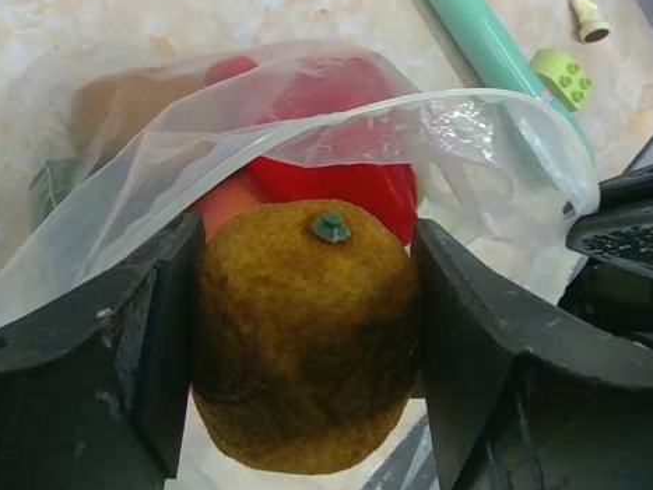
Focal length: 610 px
(1) Which fits the blank to make this true, closer to or farther from: 'the fuzzy orange-brown fruit at (304,332) is ___ the camera than the teal pen at (464,17)'?
Solution: closer to
(2) Compared with the left side of the image, does the right side show more or less of the teal pen at (464,17)?
Solution: more
(3) Applying a synthetic depth-of-field filter focused right near the lens, which would lose more detail, the fuzzy orange-brown fruit at (304,332) or the teal pen at (464,17)?
Solution: the teal pen
(4) If the fuzzy orange-brown fruit at (304,332) were moved to the other side of the teal pen at (464,17), which way would it travel in the picture, left or right?
Solution: right
